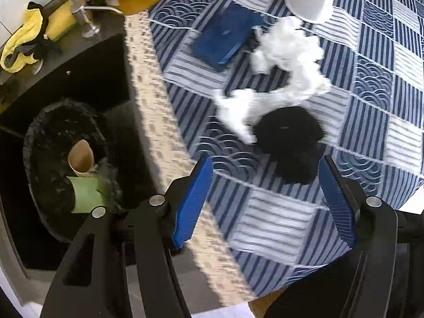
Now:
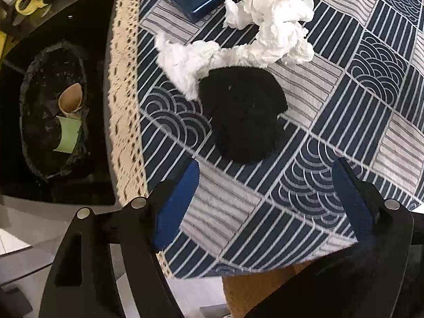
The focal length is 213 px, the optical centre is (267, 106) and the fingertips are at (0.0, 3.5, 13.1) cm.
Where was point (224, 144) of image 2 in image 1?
[281, 172]
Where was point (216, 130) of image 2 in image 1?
[275, 163]
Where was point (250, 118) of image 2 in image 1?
[298, 147]
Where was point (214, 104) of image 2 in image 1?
[271, 143]
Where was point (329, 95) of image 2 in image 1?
[344, 115]
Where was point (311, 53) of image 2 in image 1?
[328, 86]
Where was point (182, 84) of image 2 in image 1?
[241, 132]
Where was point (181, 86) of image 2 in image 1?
[240, 134]
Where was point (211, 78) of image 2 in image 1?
[263, 122]
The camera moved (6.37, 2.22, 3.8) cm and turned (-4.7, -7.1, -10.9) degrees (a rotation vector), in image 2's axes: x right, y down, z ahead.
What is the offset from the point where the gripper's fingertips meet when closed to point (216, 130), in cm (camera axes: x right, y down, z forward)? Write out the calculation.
In image 1: (275, 163)
Lens distortion: small
Without the rotation = (275, 163) rotated by (4.7, 7.1, 10.9) degrees = (292, 148)
Parallax in x = 292 − 216 = 76 px
Pixels from centre = 292 − 267 = 25 px
Depth = (focal length × move right − pixels from centre × move ahead) / parallax = (213 × 6.37 − 25 × 3.8) / 76 = (1356.81 − 95) / 76 = 1261.81 / 76 = 16.6 cm
Right of the camera = (x − centre x) × depth / focal length = (216 − 267) × 16.6 / 213 = -4.0 cm
Down from the camera = (y − centre y) × depth / focal length = (130 − 106) × 16.6 / 213 = 1.9 cm
From the fingertips = (right, down, depth) − fingertips = (-4.0, 1.9, 16.6) − (0.0, 3.5, 13.1) = (-4.0, -1.6, 3.5) cm
Between the fingers? no
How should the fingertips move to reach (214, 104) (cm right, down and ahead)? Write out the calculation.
In image 1: (271, 143)
Lens distortion: small
Without the rotation = (271, 143) rotated by (4.7, 7.1, 10.9) degrees = (292, 128)
Parallax in x = 292 − 214 = 78 px
Pixels from centre = 292 − 267 = 25 px
Depth = (focal length × move right − pixels from centre × move ahead) / parallax = (213 × 6.37 − 25 × 3.8) / 78 = (1356.81 − 95) / 78 = 1261.81 / 78 = 16.2 cm
Right of the camera = (x − centre x) × depth / focal length = (214 − 267) × 16.2 / 213 = -4.0 cm
Down from the camera = (y − centre y) × depth / focal length = (104 − 106) × 16.2 / 213 = -0.2 cm
From the fingertips = (right, down, depth) − fingertips = (-4.0, -0.2, 16.2) − (0.0, 3.5, 13.1) = (-4.0, -3.7, 3.1) cm
Between the fingers? no
